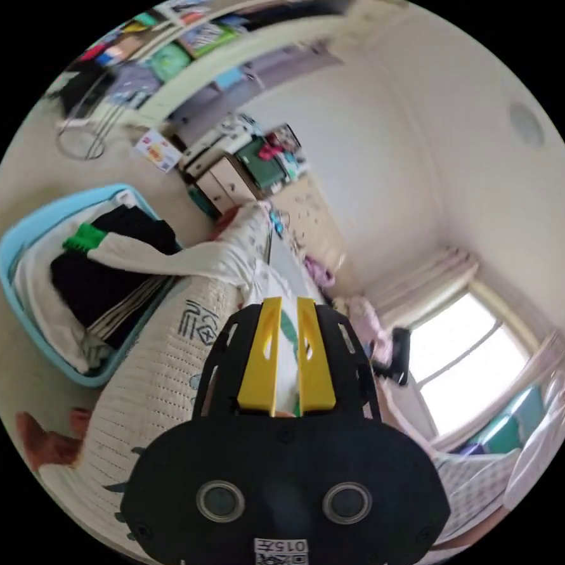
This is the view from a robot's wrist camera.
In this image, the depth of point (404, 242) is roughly 249 centimeters.
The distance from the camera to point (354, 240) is 249 centimeters.
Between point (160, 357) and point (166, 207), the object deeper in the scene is point (166, 207).
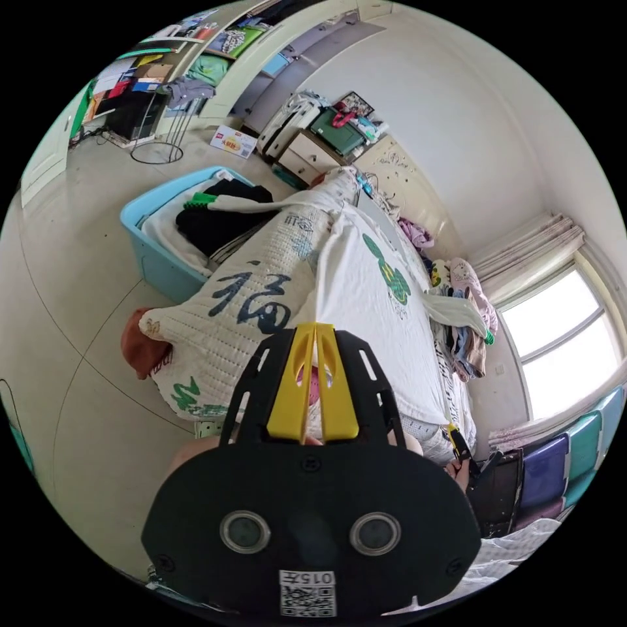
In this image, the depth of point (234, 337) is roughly 18 centimeters.
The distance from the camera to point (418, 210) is 190 centimeters.
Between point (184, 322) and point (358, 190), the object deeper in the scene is point (358, 190).
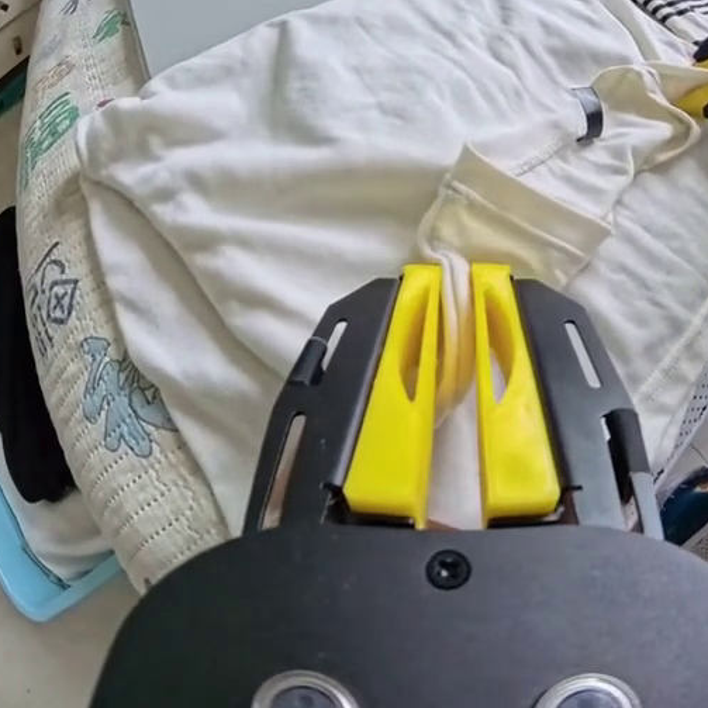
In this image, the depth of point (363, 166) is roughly 22 centimeters.
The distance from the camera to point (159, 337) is 21 centimeters.
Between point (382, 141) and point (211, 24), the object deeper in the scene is point (211, 24).
